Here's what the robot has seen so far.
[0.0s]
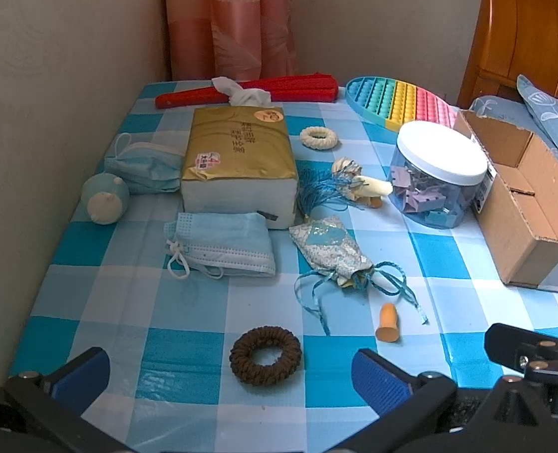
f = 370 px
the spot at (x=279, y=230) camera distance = 34 cm.
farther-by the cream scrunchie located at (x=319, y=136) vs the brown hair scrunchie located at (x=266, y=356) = 22 cm.
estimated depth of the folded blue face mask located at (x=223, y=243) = 28 cm.
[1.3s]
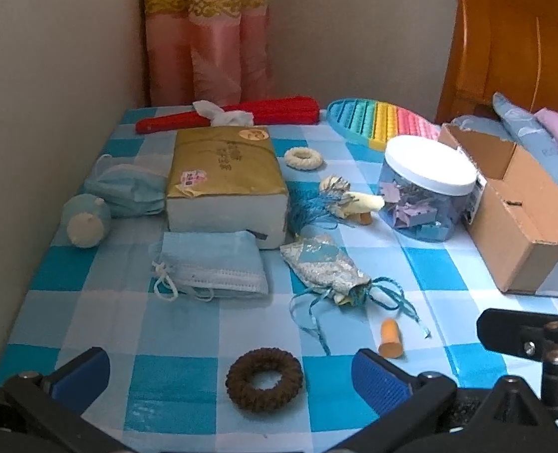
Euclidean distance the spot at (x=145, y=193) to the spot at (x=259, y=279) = 14 cm.
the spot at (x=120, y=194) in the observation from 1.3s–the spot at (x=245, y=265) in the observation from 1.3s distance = 15 cm.
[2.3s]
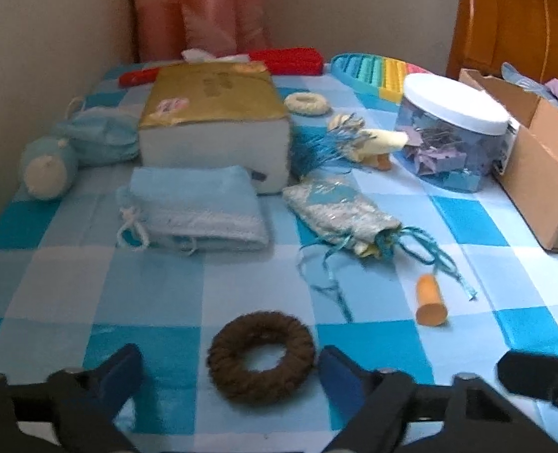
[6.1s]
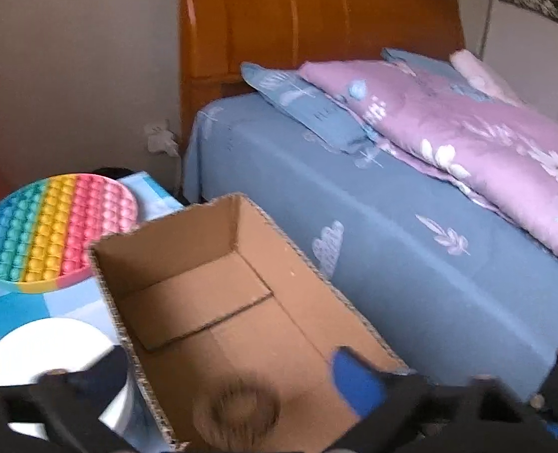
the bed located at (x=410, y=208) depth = 69 cm.
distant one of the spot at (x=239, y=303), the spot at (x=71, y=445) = The spot at (x=239, y=303).
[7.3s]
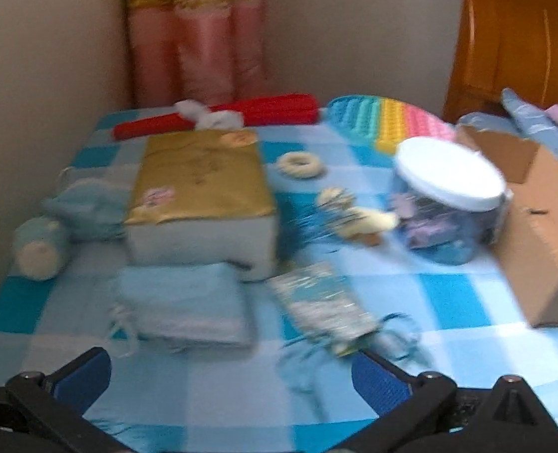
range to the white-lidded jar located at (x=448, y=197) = 26 cm.
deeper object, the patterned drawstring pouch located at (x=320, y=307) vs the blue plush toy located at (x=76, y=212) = The blue plush toy.
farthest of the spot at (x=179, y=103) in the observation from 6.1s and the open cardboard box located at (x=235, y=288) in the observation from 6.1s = The spot at (x=179, y=103) in the observation from 6.1s.
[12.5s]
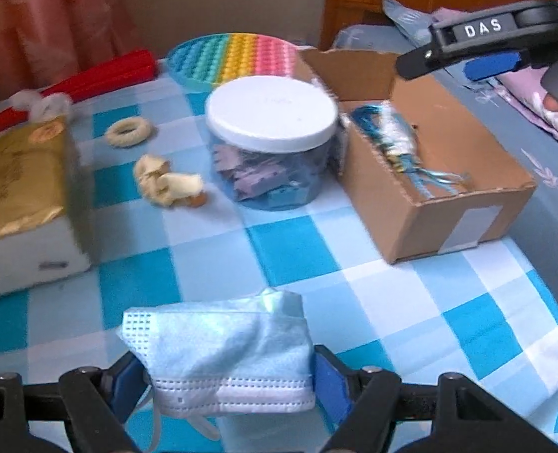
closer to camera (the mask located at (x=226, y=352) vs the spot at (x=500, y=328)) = The mask located at (x=226, y=352).
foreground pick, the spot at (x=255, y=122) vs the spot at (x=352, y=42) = The spot at (x=255, y=122).
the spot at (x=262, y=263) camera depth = 26 cm.
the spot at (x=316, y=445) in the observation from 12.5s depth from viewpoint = 18 cm.
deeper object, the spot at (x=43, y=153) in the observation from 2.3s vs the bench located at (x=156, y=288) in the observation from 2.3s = The spot at (x=43, y=153) in the observation from 2.3s.
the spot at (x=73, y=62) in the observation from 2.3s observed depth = 36 cm.
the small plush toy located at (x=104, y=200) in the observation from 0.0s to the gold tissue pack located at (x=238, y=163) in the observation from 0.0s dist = 12 cm.
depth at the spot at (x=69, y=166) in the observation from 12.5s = 24 cm.
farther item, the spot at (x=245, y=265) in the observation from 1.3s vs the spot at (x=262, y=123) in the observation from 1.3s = The spot at (x=262, y=123) in the observation from 1.3s.
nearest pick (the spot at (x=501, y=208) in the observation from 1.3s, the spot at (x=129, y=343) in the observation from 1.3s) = The spot at (x=129, y=343) in the observation from 1.3s.
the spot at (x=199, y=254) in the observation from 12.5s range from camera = 26 cm.
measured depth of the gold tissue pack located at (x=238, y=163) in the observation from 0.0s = 30 cm.
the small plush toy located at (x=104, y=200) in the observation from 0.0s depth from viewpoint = 30 cm.
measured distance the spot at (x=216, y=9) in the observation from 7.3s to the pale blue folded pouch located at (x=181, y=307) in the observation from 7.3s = 48 cm.
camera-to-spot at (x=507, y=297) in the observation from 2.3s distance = 20 cm.
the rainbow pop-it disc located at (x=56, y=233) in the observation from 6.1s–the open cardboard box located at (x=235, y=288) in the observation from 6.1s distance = 20 cm.
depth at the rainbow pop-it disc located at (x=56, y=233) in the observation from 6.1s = 34 cm.
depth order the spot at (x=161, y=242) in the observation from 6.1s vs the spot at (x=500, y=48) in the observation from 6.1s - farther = The spot at (x=500, y=48) in the observation from 6.1s.
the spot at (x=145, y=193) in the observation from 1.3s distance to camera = 33 cm.
